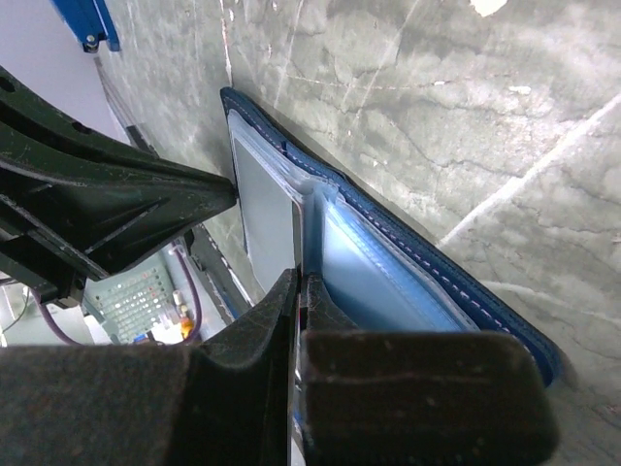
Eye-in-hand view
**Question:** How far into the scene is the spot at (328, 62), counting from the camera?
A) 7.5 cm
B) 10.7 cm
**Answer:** B) 10.7 cm

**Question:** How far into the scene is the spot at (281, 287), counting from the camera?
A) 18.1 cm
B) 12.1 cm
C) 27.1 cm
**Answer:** B) 12.1 cm

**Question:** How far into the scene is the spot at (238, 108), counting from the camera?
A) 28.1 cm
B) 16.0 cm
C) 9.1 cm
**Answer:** B) 16.0 cm

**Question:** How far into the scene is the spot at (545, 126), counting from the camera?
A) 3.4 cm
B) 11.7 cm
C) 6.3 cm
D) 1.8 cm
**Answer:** C) 6.3 cm

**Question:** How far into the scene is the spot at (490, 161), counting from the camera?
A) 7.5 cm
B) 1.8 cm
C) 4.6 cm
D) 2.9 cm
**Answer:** A) 7.5 cm

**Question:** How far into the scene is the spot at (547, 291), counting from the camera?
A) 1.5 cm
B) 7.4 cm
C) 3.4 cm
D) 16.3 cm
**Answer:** B) 7.4 cm

